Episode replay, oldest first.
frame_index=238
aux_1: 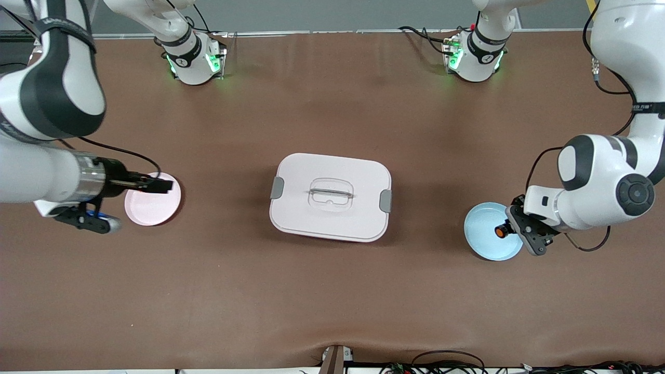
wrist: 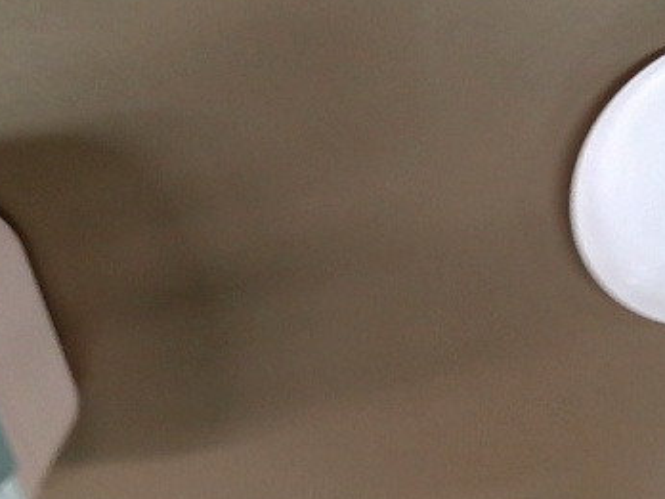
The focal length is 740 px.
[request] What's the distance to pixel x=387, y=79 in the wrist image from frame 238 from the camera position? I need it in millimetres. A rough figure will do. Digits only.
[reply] 449
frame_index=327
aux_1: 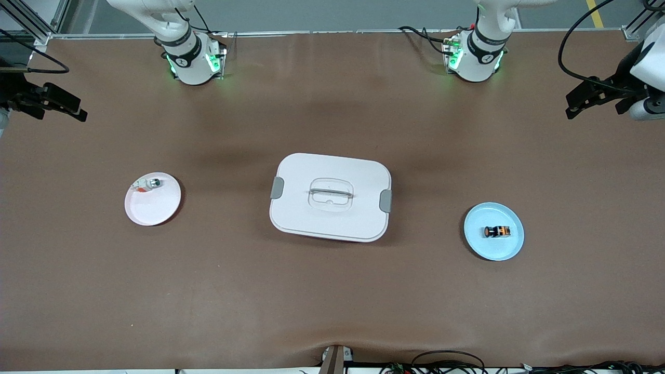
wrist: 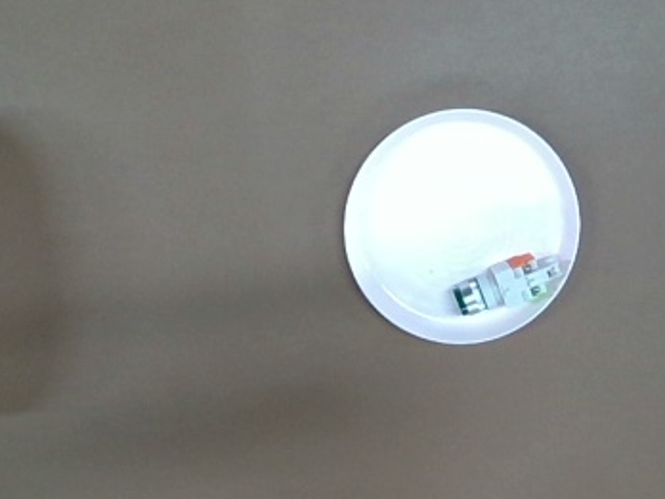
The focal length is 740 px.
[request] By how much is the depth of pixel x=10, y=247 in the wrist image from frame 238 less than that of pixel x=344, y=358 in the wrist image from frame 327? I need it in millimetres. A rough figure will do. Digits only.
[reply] 130
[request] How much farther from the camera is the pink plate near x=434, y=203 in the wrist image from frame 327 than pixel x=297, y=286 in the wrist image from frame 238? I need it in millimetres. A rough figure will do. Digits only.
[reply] 85
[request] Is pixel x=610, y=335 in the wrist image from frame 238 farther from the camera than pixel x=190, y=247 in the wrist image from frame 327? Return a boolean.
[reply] false
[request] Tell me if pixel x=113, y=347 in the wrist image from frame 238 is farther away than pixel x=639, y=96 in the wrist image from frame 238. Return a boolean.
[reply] true
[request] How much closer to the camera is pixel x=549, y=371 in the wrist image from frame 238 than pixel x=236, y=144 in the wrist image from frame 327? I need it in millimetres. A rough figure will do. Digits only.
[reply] 97
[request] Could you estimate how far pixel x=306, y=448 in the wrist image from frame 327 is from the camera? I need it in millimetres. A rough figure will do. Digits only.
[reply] 632
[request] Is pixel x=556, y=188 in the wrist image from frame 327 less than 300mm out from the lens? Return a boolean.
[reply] false
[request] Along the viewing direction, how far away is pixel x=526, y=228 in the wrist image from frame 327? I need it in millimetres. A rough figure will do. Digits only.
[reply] 588
